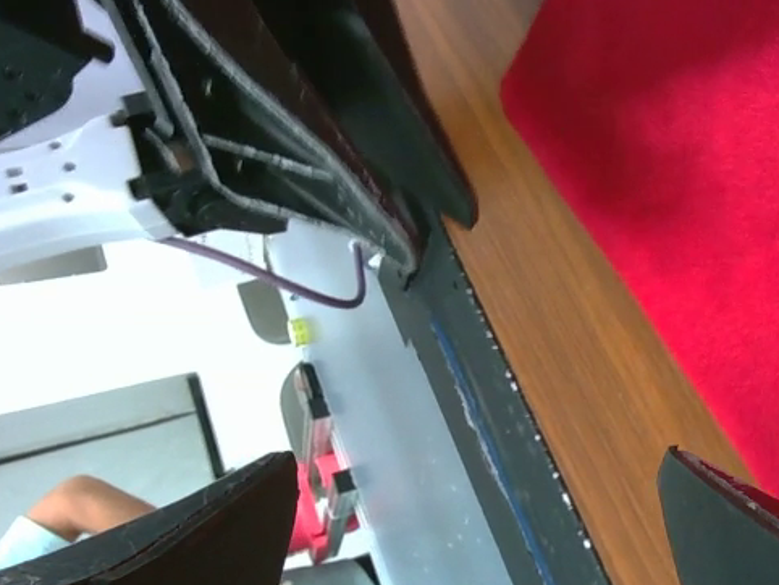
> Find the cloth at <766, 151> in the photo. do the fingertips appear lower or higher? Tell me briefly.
The fingertips are lower in the photo.
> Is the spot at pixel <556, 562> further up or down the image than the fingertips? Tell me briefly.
The spot at pixel <556, 562> is further down in the image.
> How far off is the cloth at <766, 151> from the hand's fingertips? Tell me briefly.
approx 114 millimetres
